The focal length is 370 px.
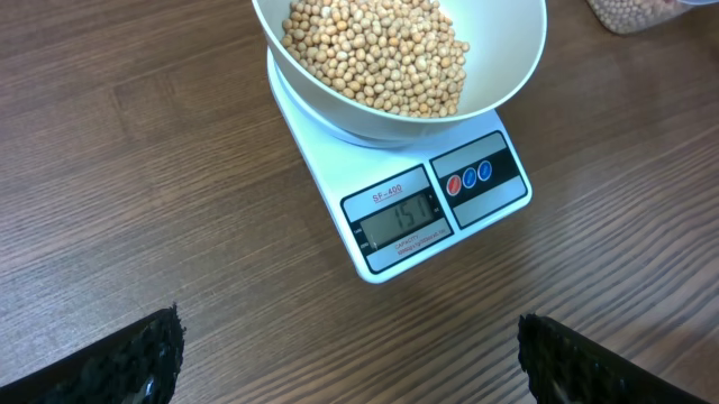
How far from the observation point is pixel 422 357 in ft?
0.82

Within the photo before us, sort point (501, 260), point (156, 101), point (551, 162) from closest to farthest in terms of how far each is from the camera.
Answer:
point (156, 101)
point (501, 260)
point (551, 162)

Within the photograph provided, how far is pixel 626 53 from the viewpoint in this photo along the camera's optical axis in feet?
1.17

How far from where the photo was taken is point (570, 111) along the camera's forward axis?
326 mm

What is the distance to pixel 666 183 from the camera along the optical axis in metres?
0.33

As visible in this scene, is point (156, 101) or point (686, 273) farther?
point (686, 273)

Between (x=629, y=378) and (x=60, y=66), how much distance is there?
1.102ft

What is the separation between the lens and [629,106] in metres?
0.34

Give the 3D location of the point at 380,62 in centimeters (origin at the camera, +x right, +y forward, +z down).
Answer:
(1.2, 22.3, -8.6)

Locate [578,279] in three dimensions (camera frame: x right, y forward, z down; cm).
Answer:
(17.3, 28.8, 6.1)

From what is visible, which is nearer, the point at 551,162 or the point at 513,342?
the point at 513,342

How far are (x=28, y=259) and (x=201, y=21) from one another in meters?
0.20

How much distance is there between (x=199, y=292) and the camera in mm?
231

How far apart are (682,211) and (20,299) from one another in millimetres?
505

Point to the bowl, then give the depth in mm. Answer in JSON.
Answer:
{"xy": [511, 77], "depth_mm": 203}

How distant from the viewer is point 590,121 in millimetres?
328

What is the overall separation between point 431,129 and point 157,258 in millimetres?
186

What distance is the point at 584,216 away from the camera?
0.994ft
